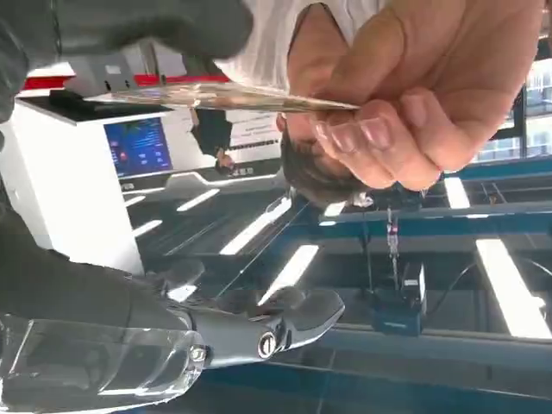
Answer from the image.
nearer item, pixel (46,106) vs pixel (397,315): pixel (46,106)
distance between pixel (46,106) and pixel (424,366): 7.9 ft
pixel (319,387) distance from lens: 7.6 ft
